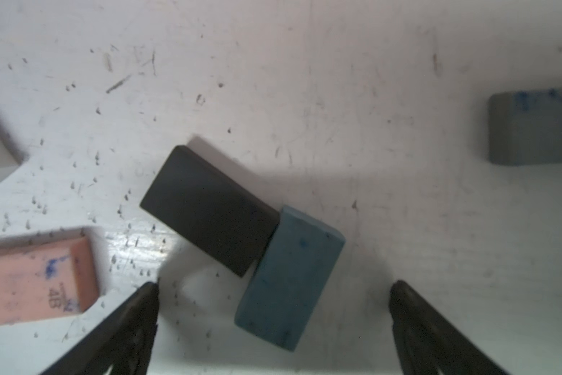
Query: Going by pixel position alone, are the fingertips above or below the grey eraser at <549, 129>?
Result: Below
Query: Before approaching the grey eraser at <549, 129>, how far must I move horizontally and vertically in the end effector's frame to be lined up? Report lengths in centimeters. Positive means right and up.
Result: (9.6, 5.8)
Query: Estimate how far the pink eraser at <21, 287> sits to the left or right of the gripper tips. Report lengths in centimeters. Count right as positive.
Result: -9.2
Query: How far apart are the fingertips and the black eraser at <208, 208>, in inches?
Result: 1.6
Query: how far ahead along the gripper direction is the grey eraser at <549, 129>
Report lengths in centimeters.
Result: 1.8
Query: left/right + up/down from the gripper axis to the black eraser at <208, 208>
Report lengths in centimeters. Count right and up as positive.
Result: (-2.5, 3.3)
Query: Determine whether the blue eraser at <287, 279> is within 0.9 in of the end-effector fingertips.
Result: Yes
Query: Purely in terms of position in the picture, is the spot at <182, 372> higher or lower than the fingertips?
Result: Lower
